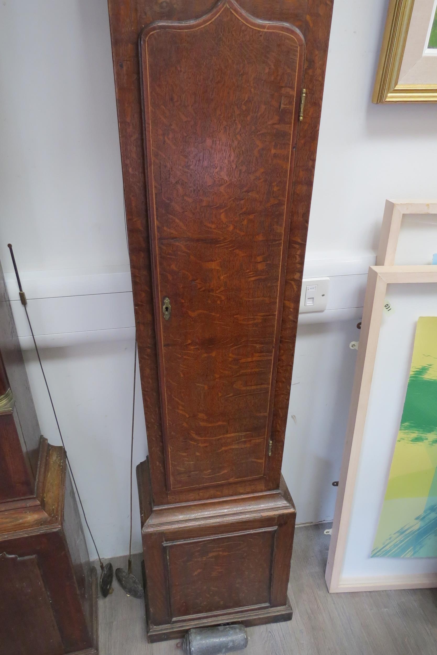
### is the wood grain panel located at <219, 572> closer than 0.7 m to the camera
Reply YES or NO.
NO

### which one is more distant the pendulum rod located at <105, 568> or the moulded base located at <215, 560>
The pendulum rod, I'd say.

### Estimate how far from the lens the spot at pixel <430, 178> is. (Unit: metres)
1.56 m from the camera.

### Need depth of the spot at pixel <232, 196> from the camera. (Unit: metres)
Roughly 1.24 m.

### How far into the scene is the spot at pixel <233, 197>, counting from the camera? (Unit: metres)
Depth: 1.24 m.

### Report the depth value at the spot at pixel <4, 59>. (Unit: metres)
It's roughly 1.32 m from the lens.

